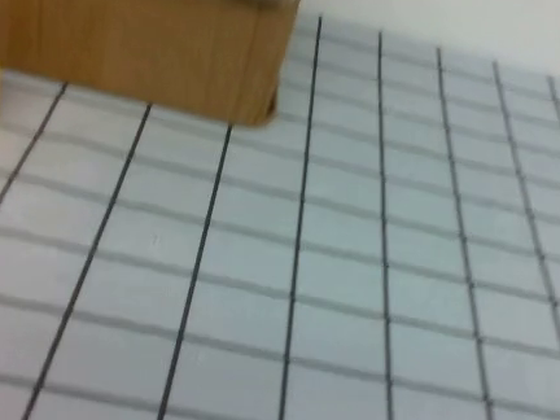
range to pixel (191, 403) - 315 millimetres
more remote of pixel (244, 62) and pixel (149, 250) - pixel (244, 62)
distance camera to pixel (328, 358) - 351 millimetres
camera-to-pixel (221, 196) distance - 418 millimetres
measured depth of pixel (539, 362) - 381 millimetres
